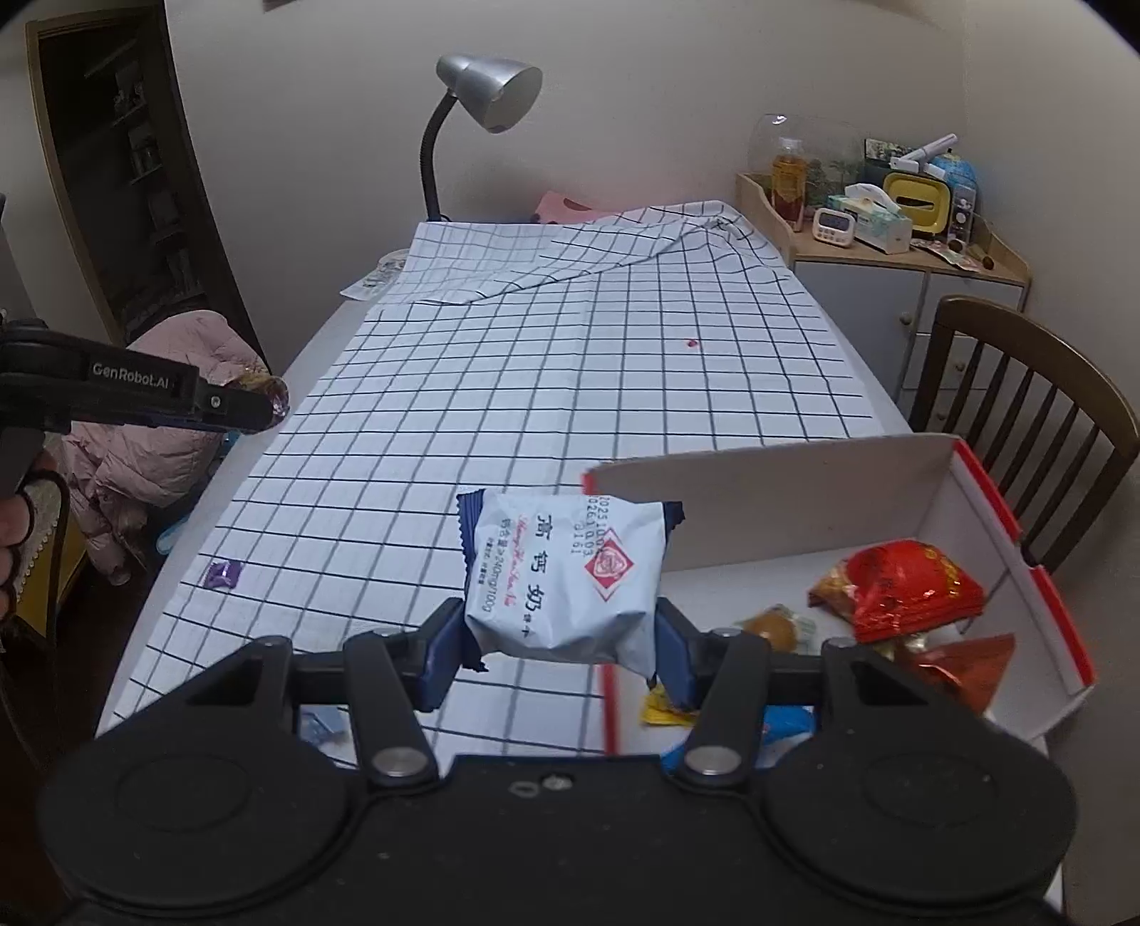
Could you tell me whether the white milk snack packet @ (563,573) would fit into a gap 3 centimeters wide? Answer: no
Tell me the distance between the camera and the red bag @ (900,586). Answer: 27.1 centimeters
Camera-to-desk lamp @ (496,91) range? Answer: 64.6 centimeters
